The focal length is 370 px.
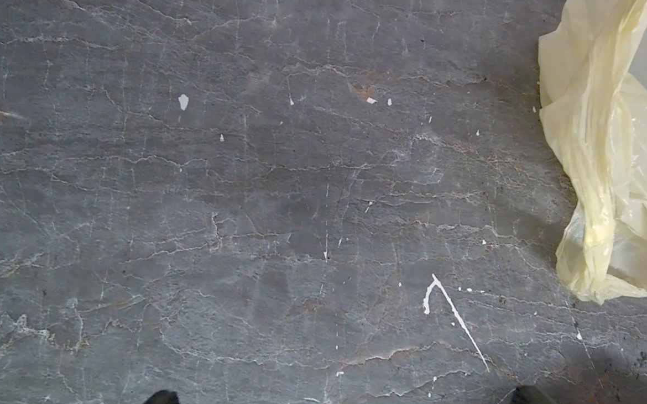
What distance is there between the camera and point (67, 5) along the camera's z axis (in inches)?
10.22

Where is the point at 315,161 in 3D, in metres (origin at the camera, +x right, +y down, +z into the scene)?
(-0.005, -0.026, 0.258)

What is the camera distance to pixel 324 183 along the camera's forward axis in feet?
0.839

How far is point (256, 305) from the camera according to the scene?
23.2 centimetres

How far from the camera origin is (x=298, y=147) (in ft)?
0.849

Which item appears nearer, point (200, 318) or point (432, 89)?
point (200, 318)

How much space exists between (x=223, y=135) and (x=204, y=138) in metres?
0.012

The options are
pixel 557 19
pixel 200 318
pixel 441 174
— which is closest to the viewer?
pixel 200 318

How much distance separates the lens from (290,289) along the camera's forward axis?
0.237m

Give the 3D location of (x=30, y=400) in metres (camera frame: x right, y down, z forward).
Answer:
(-0.155, 0.099, 0.207)

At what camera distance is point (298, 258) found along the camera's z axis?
24.2 centimetres

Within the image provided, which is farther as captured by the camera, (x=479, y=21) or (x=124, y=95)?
(x=479, y=21)

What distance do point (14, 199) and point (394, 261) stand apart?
0.761 ft

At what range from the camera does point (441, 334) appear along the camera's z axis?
24.3cm

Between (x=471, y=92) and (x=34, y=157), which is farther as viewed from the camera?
(x=471, y=92)

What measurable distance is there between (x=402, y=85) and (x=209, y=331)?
0.209 meters

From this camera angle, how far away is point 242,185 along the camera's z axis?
0.813ft

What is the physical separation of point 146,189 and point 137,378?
0.338 ft

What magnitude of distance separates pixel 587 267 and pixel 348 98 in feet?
0.594

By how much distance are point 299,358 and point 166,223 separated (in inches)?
4.47

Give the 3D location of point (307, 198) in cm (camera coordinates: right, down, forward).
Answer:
(-1.0, -0.2, 25.2)

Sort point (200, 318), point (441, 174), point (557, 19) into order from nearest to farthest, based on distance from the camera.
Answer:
1. point (200, 318)
2. point (441, 174)
3. point (557, 19)

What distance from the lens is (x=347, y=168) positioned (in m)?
0.260
